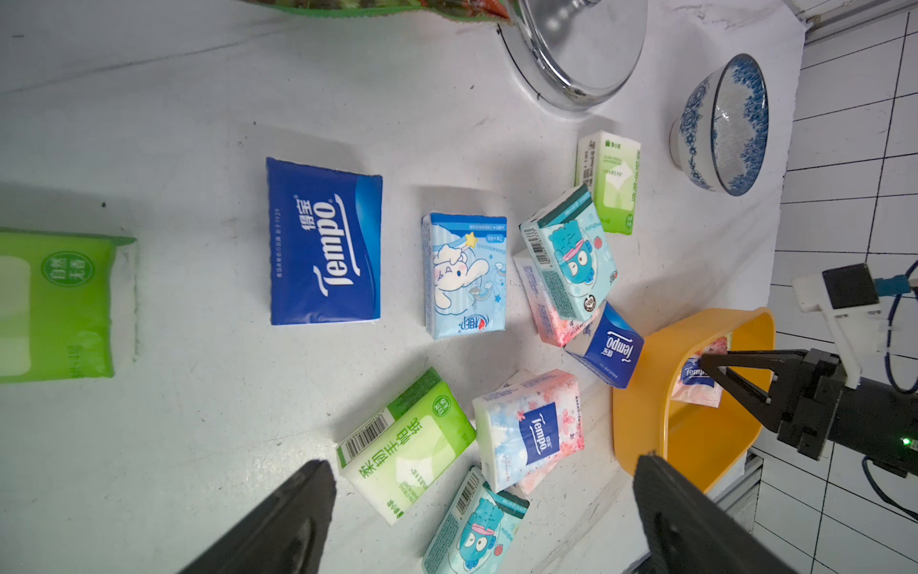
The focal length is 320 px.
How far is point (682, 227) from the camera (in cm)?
37.4
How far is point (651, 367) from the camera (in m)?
0.302
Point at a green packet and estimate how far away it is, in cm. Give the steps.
Pixel: (406, 445)
Edges: (378, 412), (439, 475)
Size in pixels = √((439 − 378)² + (475 − 412)²) = 88 px
Physical size ≈ 5.5 cm
Depth = focal length × physical size / size in pixels = 320 × 5.5 / 88 = 20.0 cm
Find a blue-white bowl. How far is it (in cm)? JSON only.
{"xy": [731, 138], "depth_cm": 33.9}
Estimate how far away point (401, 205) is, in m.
0.203
